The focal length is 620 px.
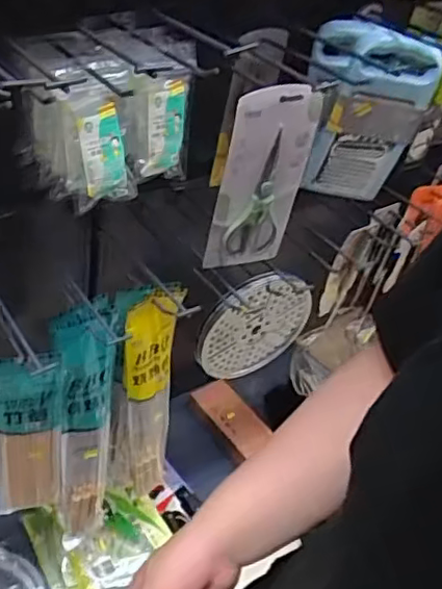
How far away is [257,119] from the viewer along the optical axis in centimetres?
79.2

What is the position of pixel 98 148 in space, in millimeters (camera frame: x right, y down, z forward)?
(-139, -165, 680)

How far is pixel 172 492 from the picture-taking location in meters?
1.46

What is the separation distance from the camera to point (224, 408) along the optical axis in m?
1.65

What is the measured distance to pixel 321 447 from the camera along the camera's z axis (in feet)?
1.81

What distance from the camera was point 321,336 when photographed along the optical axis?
1.45 m

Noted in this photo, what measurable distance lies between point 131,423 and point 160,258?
0.36 meters

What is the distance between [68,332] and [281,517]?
0.40 metres

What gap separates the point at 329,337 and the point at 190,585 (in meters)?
0.96

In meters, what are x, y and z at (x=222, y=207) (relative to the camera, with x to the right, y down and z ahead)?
(-0.003, -0.120, 0.860)

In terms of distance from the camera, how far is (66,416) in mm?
895

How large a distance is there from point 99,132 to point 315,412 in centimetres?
36.7

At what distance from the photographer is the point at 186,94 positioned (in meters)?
0.75

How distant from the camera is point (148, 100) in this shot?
2.344ft

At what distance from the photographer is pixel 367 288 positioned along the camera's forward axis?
1.38 metres

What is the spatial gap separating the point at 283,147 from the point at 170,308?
277mm

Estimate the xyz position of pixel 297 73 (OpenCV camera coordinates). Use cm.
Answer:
(10.8, -33.2, 95.7)
